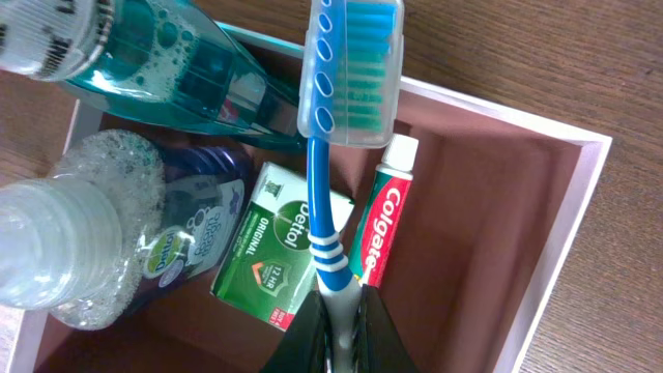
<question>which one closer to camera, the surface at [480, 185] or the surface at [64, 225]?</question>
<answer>the surface at [64, 225]</answer>
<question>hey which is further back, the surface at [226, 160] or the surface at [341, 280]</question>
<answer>the surface at [226, 160]</answer>
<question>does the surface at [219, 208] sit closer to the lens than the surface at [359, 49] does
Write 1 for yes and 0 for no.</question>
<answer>0</answer>
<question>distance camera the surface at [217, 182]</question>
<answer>17.2 cm</answer>
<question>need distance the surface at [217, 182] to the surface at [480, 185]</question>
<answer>14.7 cm</answer>
